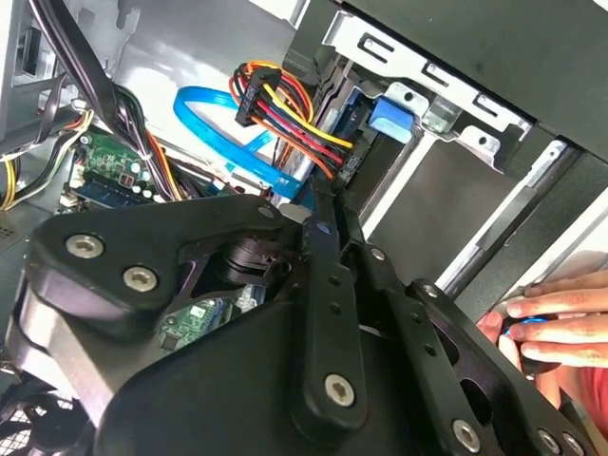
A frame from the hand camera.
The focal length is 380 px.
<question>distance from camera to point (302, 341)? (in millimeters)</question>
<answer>roughly 71 millimeters</answer>
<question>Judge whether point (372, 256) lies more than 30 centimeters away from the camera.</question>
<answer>no</answer>
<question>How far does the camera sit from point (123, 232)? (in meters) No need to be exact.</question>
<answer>roughly 0.08 meters</answer>
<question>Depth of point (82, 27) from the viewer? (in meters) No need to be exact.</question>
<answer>roughly 0.22 meters</answer>
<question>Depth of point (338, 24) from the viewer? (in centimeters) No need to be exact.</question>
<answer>roughly 12 centimeters</answer>
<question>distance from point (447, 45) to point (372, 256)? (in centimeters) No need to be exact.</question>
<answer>roughly 7 centimeters</answer>
